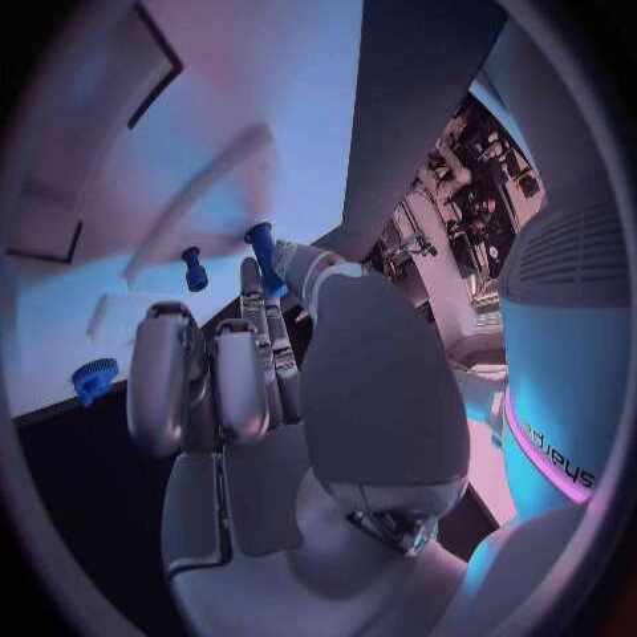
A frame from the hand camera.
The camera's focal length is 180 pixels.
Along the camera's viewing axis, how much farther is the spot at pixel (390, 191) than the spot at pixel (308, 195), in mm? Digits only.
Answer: 80
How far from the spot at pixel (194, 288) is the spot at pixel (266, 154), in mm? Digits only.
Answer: 73
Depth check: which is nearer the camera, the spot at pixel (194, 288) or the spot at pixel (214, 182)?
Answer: spot at pixel (214, 182)
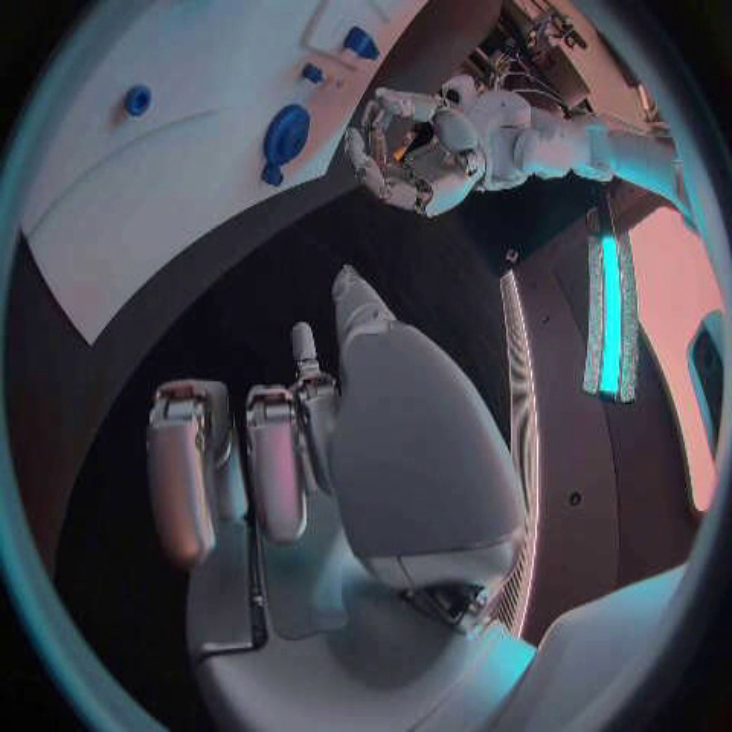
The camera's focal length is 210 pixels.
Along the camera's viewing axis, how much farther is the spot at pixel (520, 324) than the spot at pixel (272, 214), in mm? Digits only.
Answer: 1755
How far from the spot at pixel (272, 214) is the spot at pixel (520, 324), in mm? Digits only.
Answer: 2748
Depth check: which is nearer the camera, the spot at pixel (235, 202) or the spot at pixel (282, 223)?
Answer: spot at pixel (235, 202)
